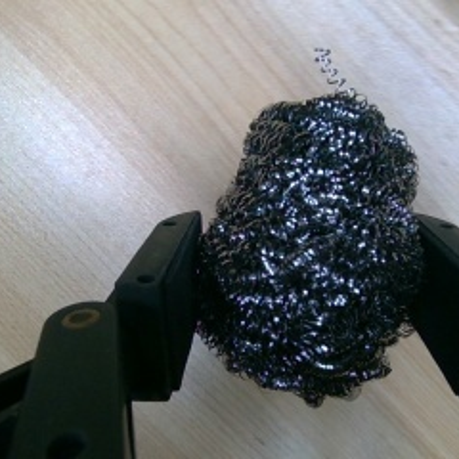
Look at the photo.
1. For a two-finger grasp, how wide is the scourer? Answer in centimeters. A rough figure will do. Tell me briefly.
About 5 cm.
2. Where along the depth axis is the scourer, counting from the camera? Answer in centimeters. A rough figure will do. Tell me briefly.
Its depth is about 8 cm.
